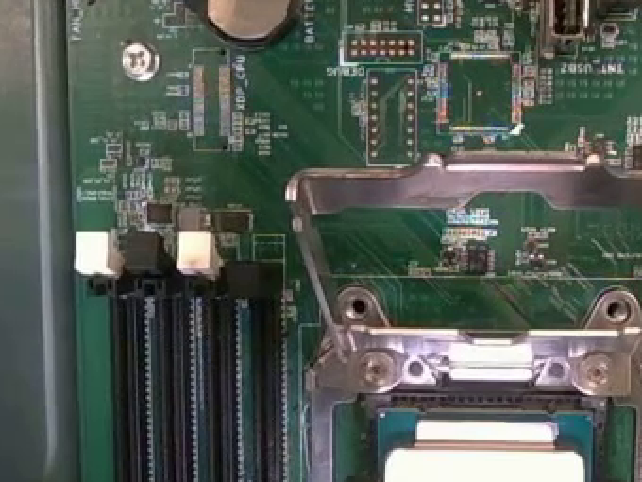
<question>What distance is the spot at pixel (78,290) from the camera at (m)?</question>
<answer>0.168</answer>
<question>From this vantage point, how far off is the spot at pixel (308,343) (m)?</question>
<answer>0.162</answer>
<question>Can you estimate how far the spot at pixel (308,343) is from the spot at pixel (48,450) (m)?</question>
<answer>0.060</answer>
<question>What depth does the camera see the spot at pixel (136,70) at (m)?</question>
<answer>0.166</answer>
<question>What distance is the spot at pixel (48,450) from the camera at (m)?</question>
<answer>0.164</answer>
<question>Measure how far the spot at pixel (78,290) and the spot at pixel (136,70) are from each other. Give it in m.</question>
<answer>0.049</answer>
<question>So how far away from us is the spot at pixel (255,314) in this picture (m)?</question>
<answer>0.160</answer>
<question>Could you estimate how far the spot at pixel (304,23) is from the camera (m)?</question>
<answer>0.161</answer>
